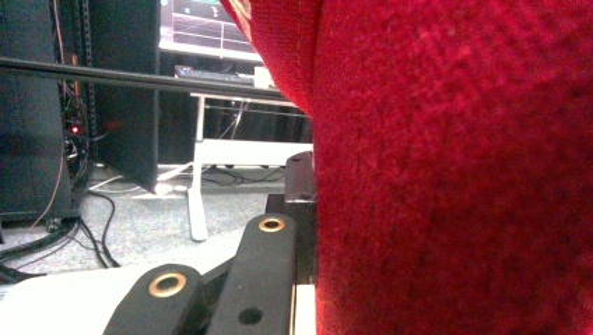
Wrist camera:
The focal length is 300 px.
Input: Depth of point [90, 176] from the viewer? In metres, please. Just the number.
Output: 1.71
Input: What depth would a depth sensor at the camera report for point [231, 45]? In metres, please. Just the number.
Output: 1.47
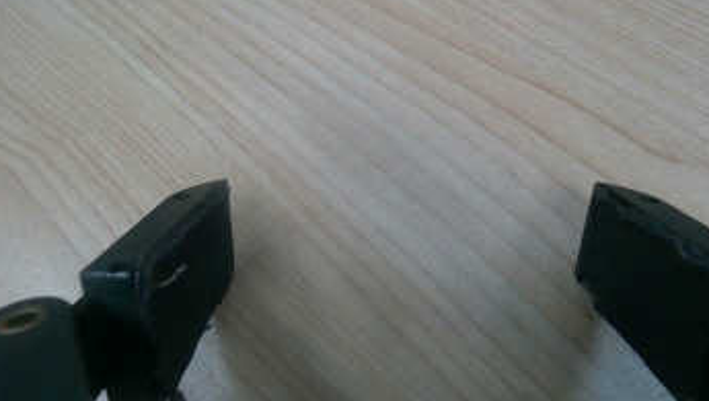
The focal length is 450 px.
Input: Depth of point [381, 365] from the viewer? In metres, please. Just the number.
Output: 0.10
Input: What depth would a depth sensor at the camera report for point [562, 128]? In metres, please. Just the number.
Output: 0.12
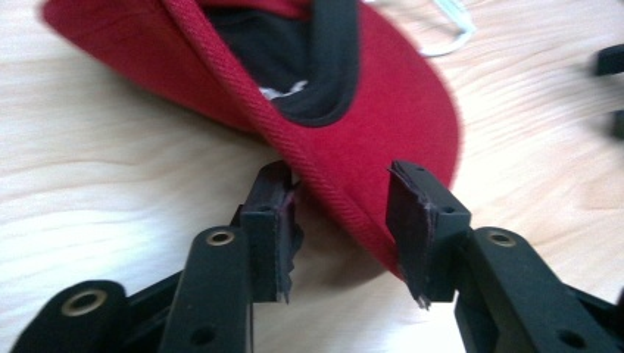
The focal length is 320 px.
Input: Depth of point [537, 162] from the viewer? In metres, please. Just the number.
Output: 0.21
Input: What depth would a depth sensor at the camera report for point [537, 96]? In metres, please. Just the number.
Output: 0.25
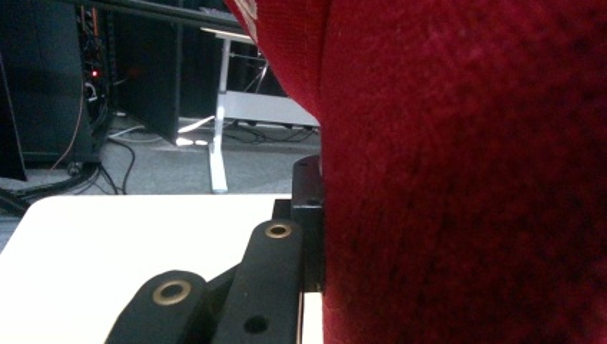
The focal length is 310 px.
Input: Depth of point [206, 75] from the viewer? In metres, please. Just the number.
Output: 1.84
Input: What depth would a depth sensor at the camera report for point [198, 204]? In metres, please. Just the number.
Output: 0.45
